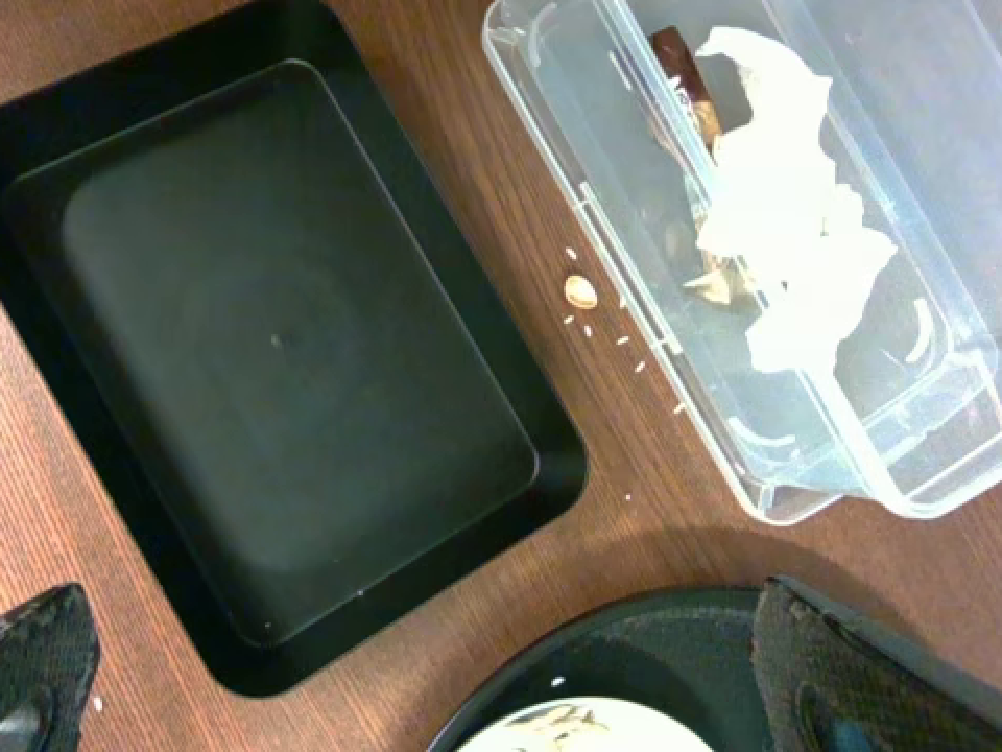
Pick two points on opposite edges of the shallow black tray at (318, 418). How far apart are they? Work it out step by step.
Real size ≈ 28.0 cm
Edge pixels: (111, 62), (421, 600)
Apparent size = √((421 - 111)² + (600 - 62)²) = 621 px
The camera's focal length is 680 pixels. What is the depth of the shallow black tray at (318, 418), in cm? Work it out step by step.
Depth = focal length · real size / apparent size = 680 · 28.0 / 621 = 30.7 cm
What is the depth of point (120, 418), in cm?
31.2
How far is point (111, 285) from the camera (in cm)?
31.9
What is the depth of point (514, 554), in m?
0.34
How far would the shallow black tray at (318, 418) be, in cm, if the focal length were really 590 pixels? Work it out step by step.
Depth = focal length · real size / apparent size = 590 · 28.0 / 621 = 26.6 cm
